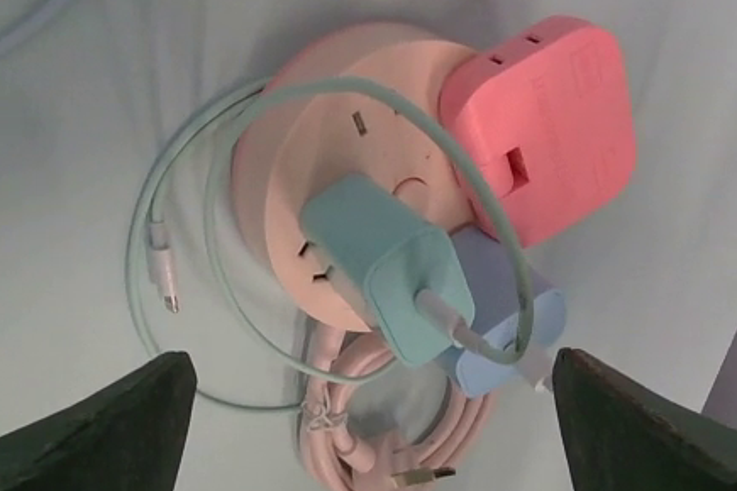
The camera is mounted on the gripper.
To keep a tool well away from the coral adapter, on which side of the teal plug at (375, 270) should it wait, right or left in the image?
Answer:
left
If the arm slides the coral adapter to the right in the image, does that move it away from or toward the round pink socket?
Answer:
away from
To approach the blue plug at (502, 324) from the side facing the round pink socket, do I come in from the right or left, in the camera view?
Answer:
left
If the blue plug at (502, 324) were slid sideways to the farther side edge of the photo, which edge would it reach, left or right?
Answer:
left
